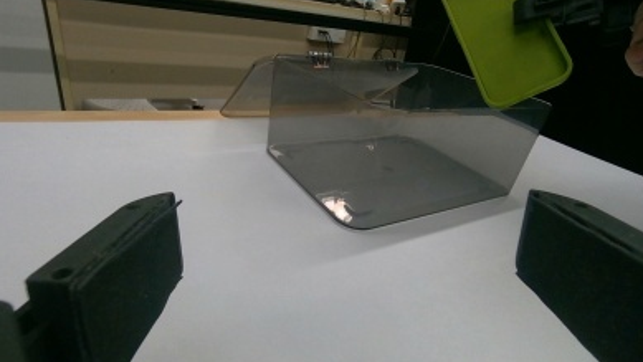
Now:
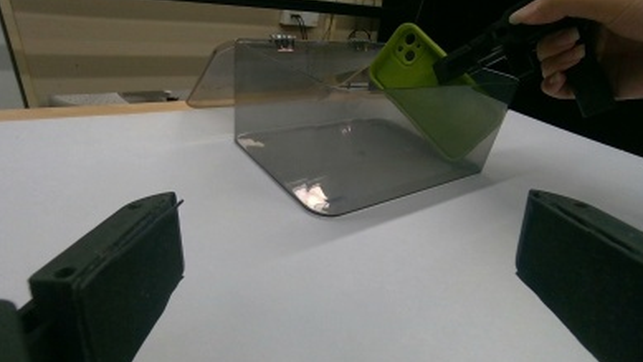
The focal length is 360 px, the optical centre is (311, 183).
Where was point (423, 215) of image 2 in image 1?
[450, 234]
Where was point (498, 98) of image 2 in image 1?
[529, 123]
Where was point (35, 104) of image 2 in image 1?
[71, 107]
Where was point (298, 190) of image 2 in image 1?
[327, 202]
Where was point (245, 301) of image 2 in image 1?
[276, 306]
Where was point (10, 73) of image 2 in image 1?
[51, 76]
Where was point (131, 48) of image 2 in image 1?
[164, 57]
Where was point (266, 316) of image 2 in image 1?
[297, 322]
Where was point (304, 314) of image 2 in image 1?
[334, 323]
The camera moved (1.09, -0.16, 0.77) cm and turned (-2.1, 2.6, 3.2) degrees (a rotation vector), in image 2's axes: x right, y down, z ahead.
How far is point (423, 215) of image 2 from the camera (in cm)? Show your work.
In image 1: (450, 234)
Lens distortion: small
With the camera's turn undone = (450, 234) rotated by (2.1, -2.6, -3.2) degrees = (433, 213)
Disparity in x = 433 − 423 = 10 px
Pixels from centre = 433 − 311 = 122 px
Depth = (focal length × move right − pixels from centre × move ahead) / disparity = (360 × 1.09 − 122 × 0.77) / 10 = (392.4 − 93.94) / 10 = 298.46 / 10 = 29.8 cm
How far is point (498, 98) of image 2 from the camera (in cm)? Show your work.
In image 1: (529, 123)
Lens distortion: small
With the camera's turn undone = (529, 123) rotated by (2.1, -2.6, -3.2) degrees = (505, 100)
Disparity in x = 505 − 498 = 7 px, too small to triangulate
Depth by eye ≈ 32.5 cm
